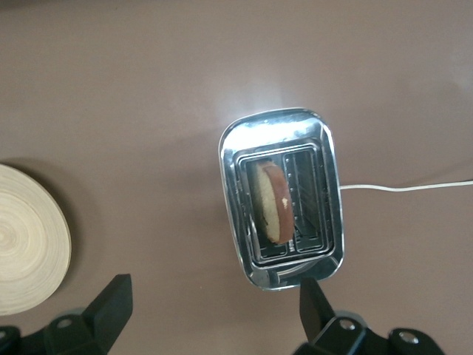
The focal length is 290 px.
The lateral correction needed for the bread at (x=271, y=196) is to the right.
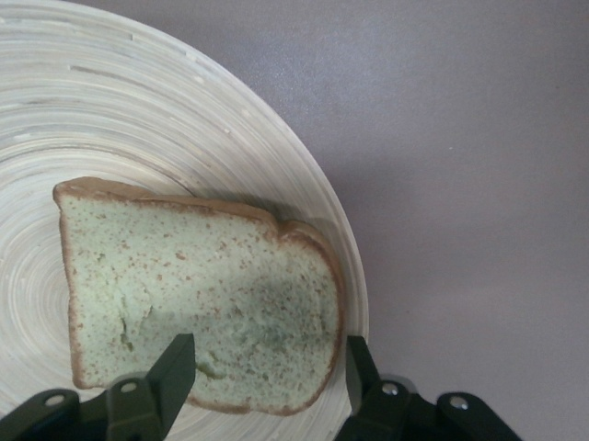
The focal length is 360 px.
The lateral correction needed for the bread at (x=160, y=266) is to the left.
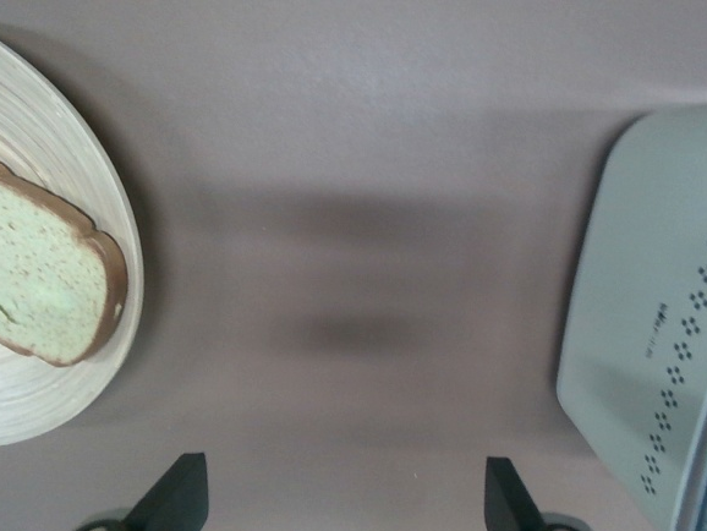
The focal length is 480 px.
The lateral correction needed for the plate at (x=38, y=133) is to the left.
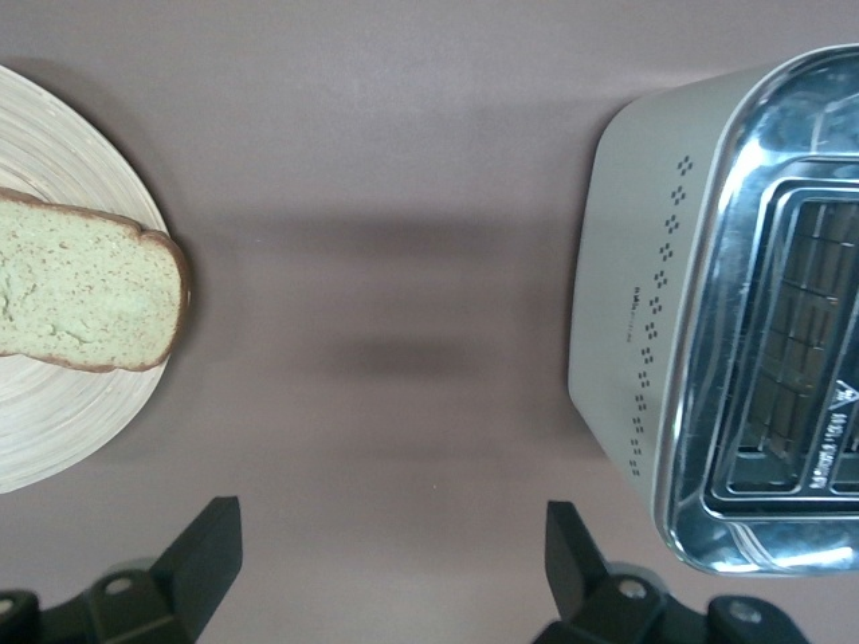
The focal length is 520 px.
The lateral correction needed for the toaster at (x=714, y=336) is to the right.
